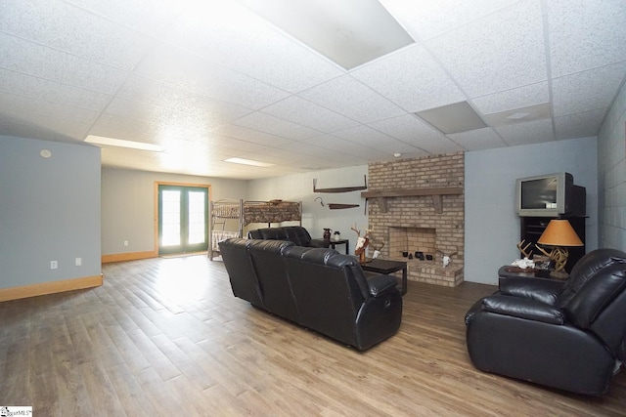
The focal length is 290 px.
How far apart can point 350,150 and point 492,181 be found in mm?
2444

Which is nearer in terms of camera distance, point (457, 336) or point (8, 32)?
point (8, 32)

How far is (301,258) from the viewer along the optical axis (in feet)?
8.98

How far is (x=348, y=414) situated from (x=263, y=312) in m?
2.03

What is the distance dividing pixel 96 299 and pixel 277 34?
4512 millimetres

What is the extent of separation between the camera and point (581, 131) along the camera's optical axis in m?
3.84

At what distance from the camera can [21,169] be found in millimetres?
4305

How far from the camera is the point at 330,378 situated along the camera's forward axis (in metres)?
2.25

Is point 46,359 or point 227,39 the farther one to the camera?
point 46,359

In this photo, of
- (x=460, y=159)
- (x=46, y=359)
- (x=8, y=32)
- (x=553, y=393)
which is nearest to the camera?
(x=8, y=32)

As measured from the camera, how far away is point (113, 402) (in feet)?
6.42

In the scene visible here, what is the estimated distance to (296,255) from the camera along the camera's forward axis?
279 centimetres

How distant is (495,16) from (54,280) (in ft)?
20.4

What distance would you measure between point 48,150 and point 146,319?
3.20 m

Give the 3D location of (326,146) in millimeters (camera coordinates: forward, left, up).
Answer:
(4781, -216, 1007)

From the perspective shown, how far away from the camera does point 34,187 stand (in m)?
4.41

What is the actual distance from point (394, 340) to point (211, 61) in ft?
9.60

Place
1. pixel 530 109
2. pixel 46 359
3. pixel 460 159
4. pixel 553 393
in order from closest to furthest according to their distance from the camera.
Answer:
pixel 553 393
pixel 46 359
pixel 530 109
pixel 460 159

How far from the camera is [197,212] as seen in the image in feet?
29.2

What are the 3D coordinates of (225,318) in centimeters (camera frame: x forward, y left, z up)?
(346, 104, -131)

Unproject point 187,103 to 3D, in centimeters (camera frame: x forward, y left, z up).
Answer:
(286, 123, 103)

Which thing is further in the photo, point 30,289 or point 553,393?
point 30,289

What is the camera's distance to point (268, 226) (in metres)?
8.62
